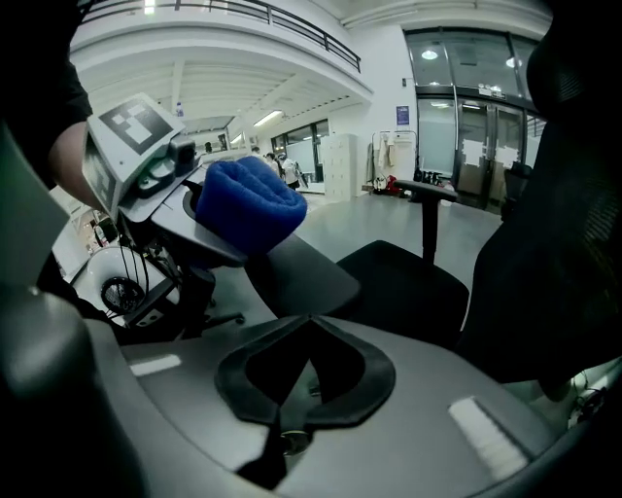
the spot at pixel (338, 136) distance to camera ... 333.7 cm.
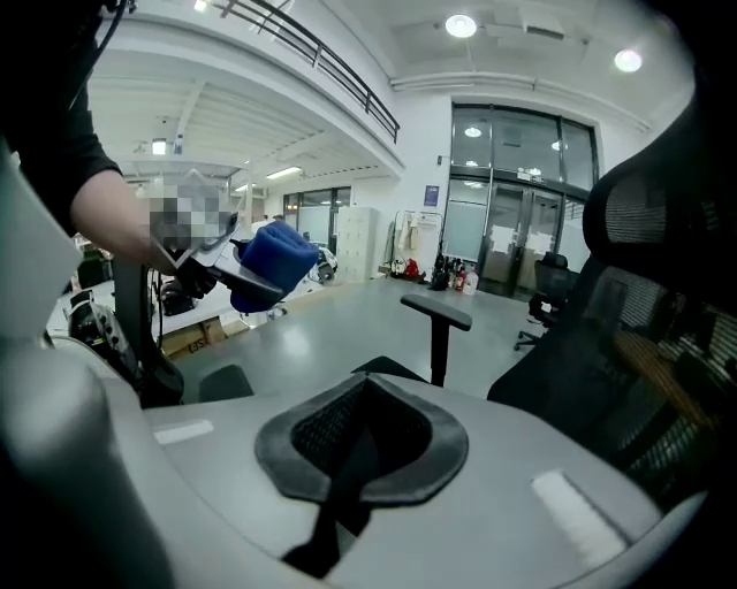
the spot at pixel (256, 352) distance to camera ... 135.7 cm.
